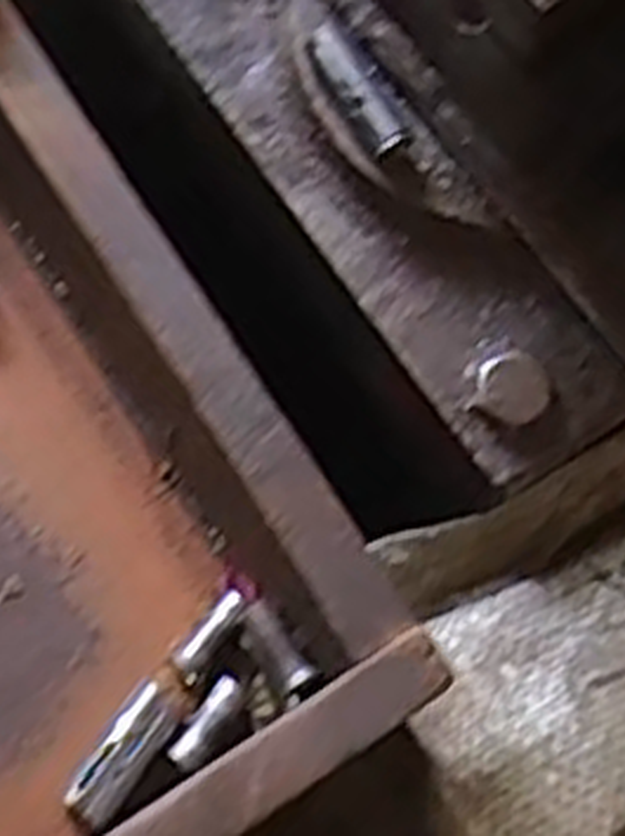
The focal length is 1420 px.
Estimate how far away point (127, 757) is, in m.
0.359
